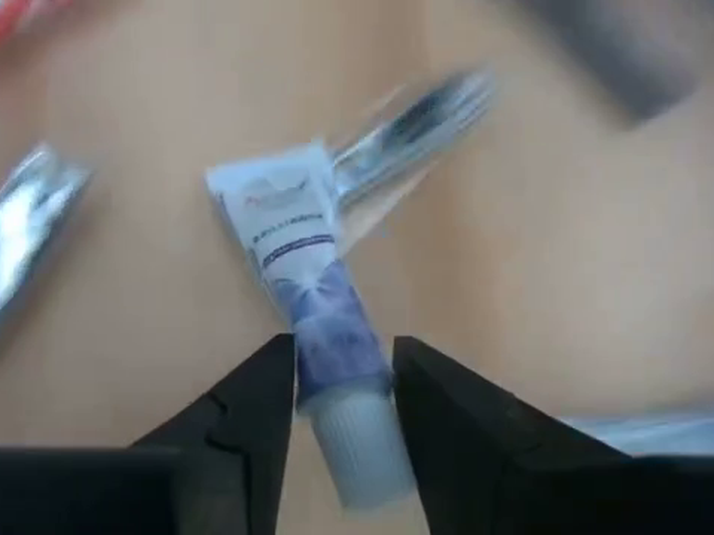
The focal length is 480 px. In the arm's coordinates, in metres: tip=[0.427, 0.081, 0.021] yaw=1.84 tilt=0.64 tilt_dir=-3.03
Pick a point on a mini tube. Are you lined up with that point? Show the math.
Mini tube: pixel (319, 303)
Where the gripper would land if lowered vertically: (355, 350)
Gap right in the image ≈ -0.008 m
Gap up in the image ≈ 0.011 m
Image right, in the arm's axes = (cos(yaw), sin(yaw)) = (cos(1.84), sin(1.84)) = (-0.266, 0.964)
Image up, in the arm's axes = (-sin(yaw), cos(yaw)) = (-0.964, -0.266)
Move = gap right × image right + gap up × image up = -0.008 × (-0.266, 0.964) + 0.011 × (-0.964, -0.266) = (-0.008, -0.011) m
Target = tip + move = (0.427, 0.081) + (-0.008, -0.011) = (0.419, 0.070) m
Length of the move = √((-0.008)² + (-0.011)²) = 0.014 m
Lined up (within 0.02 m)? 0.014 < 0.02, so yes
